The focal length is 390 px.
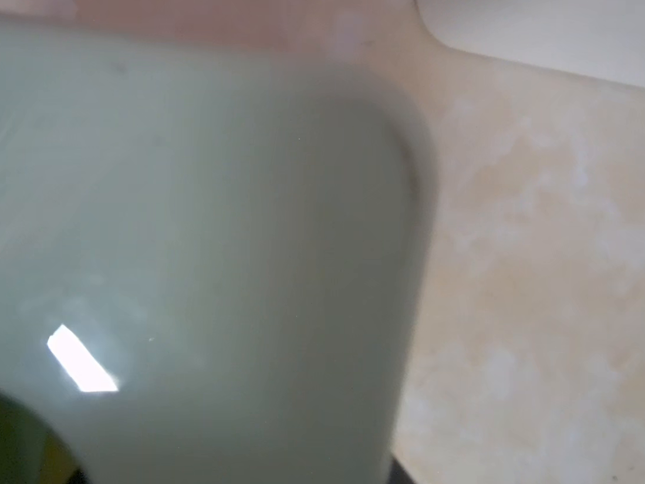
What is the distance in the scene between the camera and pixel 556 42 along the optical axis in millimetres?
129

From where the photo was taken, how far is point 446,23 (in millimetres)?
134

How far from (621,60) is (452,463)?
14.8 centimetres

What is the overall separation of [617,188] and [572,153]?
0.073 feet

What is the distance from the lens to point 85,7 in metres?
0.12

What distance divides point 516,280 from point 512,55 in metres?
0.08

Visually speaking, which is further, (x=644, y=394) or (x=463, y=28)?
(x=644, y=394)

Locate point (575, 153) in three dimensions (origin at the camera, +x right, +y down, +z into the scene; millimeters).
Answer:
(90, -31, 167)

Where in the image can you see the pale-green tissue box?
(32, 201)

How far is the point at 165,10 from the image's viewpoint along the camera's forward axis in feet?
0.41

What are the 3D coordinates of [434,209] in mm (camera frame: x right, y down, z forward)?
(39, -12, 158)

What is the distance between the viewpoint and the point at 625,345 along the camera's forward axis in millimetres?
189

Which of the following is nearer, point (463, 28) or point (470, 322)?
point (463, 28)

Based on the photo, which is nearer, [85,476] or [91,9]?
[85,476]

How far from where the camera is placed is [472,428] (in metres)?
0.18

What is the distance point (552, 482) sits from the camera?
195 mm

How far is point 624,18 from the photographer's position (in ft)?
0.36
